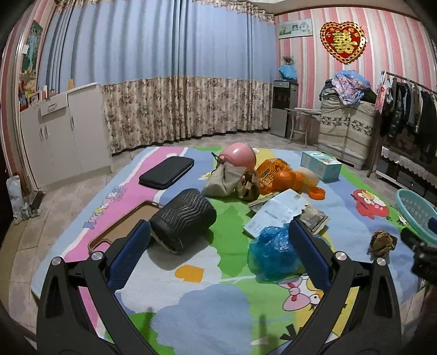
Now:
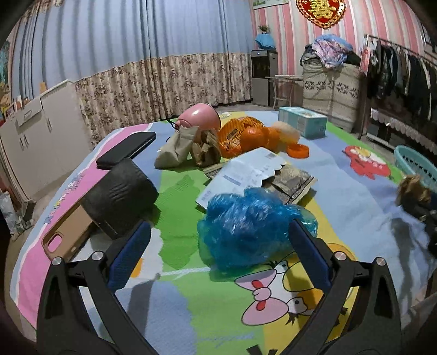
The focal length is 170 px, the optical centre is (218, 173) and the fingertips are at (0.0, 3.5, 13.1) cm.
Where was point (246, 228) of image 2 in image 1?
[288, 249]
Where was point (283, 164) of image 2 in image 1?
[306, 205]
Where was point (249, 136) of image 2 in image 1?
[281, 179]
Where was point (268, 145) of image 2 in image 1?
[294, 187]
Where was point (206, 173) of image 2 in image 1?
[250, 207]
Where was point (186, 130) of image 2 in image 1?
[233, 168]
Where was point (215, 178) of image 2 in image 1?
[259, 212]
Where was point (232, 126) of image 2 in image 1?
[265, 166]
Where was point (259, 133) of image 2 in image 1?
[288, 176]
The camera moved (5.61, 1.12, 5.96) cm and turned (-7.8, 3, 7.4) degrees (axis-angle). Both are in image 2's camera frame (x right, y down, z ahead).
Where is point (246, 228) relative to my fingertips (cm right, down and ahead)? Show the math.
In image 1: (288, 249)
Lens distortion: too large to triangulate
Estimated depth ≈ 10.1 cm
Right of the camera ≈ 1.8 cm
Down from the camera ≈ 3.4 cm
Offset = (right, down, depth) - fingertips = (1.8, 3.4, 10.1) - (0.0, 3.5, 13.1) = (1.8, -0.1, -3.0) cm
Would the fingertips close on that exact spot? maybe
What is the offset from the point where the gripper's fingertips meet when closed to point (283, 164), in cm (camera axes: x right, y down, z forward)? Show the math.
In image 1: (306, 205)
Lens distortion: too large to triangulate
Estimated depth ≈ 22.0 cm
Right of the camera ≈ 9.0 cm
Down from the camera ≈ -1.2 cm
Offset = (right, down, depth) - fingertips = (9.0, -1.2, 22.0) - (0.0, 3.5, 13.1) = (9.0, -4.7, 8.9) cm
Would the fingertips close on that exact spot? no
